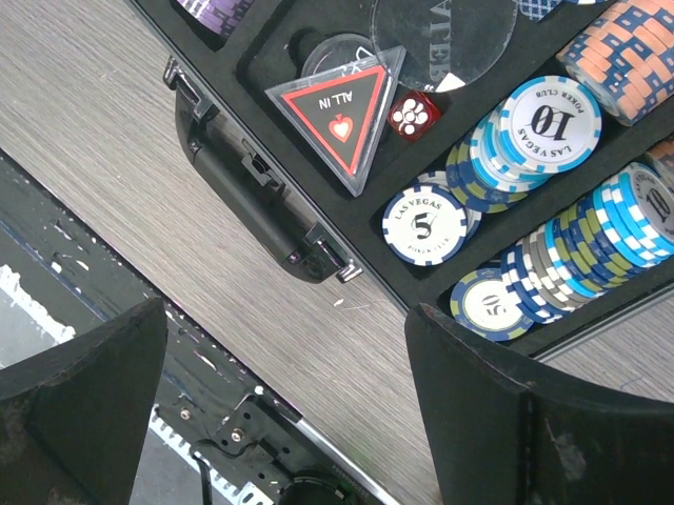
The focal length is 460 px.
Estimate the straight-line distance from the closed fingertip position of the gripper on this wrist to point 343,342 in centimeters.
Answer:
17.6

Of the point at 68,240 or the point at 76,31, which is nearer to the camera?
the point at 76,31

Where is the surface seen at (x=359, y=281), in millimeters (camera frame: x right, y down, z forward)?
(14, 19, 301)

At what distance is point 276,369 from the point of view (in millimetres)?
342

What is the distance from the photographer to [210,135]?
0.280 m

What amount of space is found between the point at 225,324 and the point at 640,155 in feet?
0.897

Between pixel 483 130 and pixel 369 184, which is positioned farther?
pixel 369 184

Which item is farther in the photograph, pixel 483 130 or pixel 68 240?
pixel 68 240

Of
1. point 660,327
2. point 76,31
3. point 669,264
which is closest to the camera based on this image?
point 669,264

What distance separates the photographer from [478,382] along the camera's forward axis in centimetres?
9.5

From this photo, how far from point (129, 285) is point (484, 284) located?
0.281m

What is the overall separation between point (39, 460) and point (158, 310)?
7.0cm

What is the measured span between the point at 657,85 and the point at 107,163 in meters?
0.333

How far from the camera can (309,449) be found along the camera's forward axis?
1.129ft

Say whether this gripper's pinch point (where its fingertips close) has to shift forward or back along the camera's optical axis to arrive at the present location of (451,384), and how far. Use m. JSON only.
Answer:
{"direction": "back", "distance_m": 0.038}

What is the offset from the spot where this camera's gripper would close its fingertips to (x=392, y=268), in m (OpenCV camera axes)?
(0.045, -0.011, 0.088)

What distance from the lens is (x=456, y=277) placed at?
228 mm

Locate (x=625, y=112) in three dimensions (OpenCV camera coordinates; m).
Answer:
(0.105, -0.051, 0.176)

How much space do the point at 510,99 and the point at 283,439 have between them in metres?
0.281

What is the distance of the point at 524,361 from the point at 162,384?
35.1 cm

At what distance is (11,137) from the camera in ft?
1.183

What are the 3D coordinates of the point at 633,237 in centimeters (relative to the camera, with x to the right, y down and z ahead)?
(11.4, -0.6, 18.7)

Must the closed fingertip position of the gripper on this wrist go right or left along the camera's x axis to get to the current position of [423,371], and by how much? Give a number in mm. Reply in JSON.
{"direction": "right", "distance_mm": 42}

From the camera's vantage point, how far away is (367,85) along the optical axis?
215 millimetres

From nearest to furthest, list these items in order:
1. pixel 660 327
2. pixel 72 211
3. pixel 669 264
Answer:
pixel 669 264
pixel 660 327
pixel 72 211

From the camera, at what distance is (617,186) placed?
19.0 cm

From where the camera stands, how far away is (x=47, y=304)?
0.399 m
